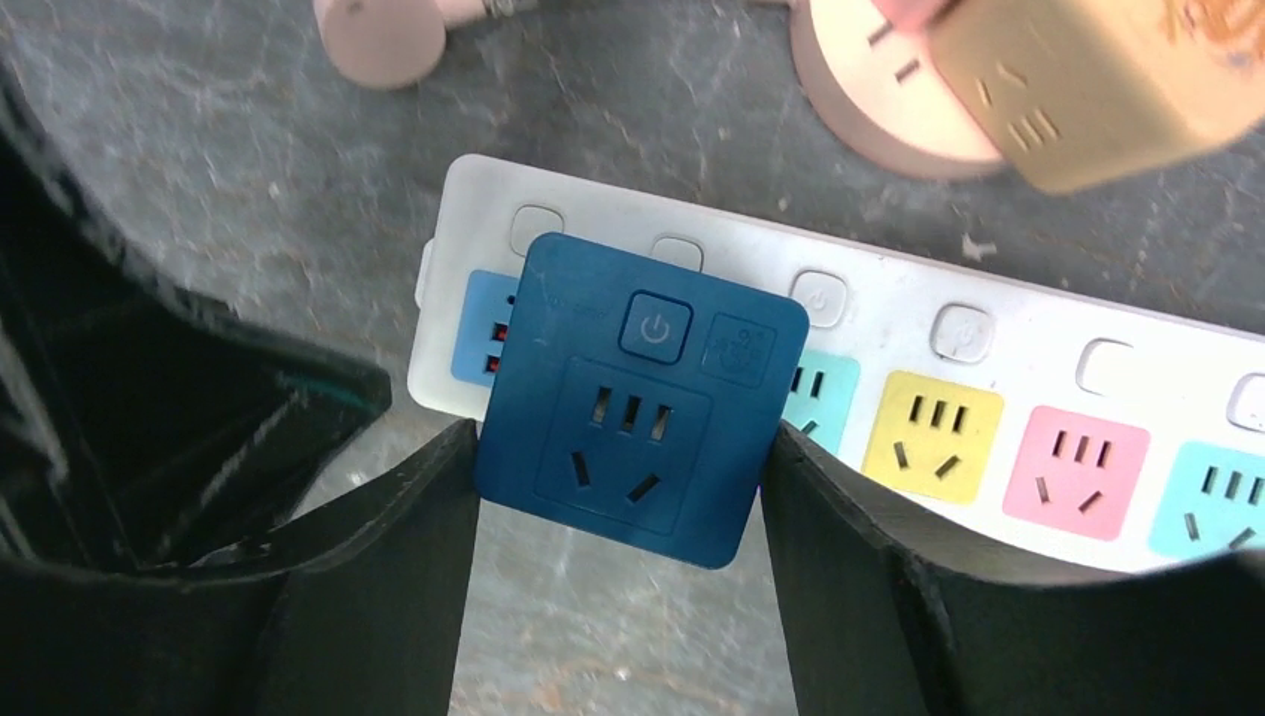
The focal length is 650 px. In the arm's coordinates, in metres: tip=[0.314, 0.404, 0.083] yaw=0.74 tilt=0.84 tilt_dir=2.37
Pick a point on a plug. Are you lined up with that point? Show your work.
Plug: pixel (889, 108)
Where the gripper would land if lowered straight down: (622, 432)
Error right in the picture ≈ 0.072 m
Error up in the picture ≈ 0.086 m
Picture right, in the arm's axes = (cos(yaw), sin(yaw)) = (cos(0.74), sin(0.74)) = (0.738, 0.674)
Picture up, in the arm's axes = (-sin(yaw), cos(yaw)) = (-0.674, 0.738)
Move = error right · picture right + error up · picture up = 0.072 · (0.738, 0.674) + 0.086 · (-0.674, 0.738) = (-0.005, 0.112) m
Goal = tip + move = (0.314, 0.404) + (-0.005, 0.112) = (0.309, 0.516) m
Distance to move = √((-0.005)² + 0.112²) = 0.112 m
Lined up (within 0.02 m)? 0.112 ≥ 0.02, so no
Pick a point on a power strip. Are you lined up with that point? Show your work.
Power strip: pixel (1052, 410)
Where the gripper would land if lowered straight down: (622, 432)
Error right in the picture ≈ 0.119 m
Error up in the picture ≈ 0.001 m
Picture right, in the arm's axes = (cos(yaw), sin(yaw)) = (cos(0.74), sin(0.74)) = (0.738, 0.674)
Picture up, in the arm's axes = (-sin(yaw), cos(yaw)) = (-0.674, 0.738)
Move = error right · picture right + error up · picture up = 0.119 · (0.738, 0.674) + 0.001 · (-0.674, 0.738) = (0.087, 0.081) m
Goal = tip + move = (0.314, 0.404) + (0.087, 0.081) = (0.401, 0.485) m
Distance to move = √(0.087² + 0.081²) = 0.119 m
Lined up (within 0.02 m)? 0.119 ≥ 0.02, so no
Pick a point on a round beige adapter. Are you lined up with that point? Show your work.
Round beige adapter: pixel (384, 36)
Where the gripper would land if lowered straight down: (622, 432)
Error right in the picture ≈ -0.076 m
Error up in the picture ≈ 0.113 m
Picture right, in the arm's axes = (cos(yaw), sin(yaw)) = (cos(0.74), sin(0.74)) = (0.738, 0.674)
Picture up, in the arm's axes = (-sin(yaw), cos(yaw)) = (-0.674, 0.738)
Move = error right · picture right + error up · picture up = -0.076 · (0.738, 0.674) + 0.113 · (-0.674, 0.738) = (-0.132, 0.032) m
Goal = tip + move = (0.314, 0.404) + (-0.132, 0.032) = (0.182, 0.436) m
Distance to move = √((-0.132)² + 0.032²) = 0.136 m
Lined up (within 0.02 m)? 0.136 ≥ 0.02, so no
